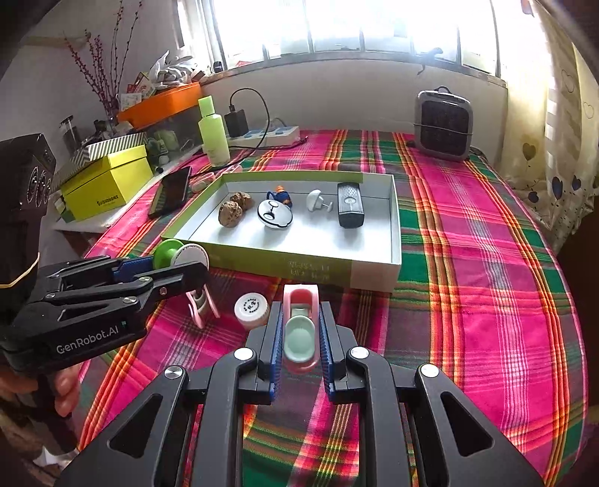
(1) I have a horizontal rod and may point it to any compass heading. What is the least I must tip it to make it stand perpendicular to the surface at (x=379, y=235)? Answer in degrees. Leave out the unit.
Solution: 89
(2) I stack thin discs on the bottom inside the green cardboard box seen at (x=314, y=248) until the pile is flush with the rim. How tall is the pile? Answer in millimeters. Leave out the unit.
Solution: 36
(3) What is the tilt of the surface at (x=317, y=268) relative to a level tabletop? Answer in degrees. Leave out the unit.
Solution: 89
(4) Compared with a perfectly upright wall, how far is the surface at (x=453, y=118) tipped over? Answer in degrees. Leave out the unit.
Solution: 3
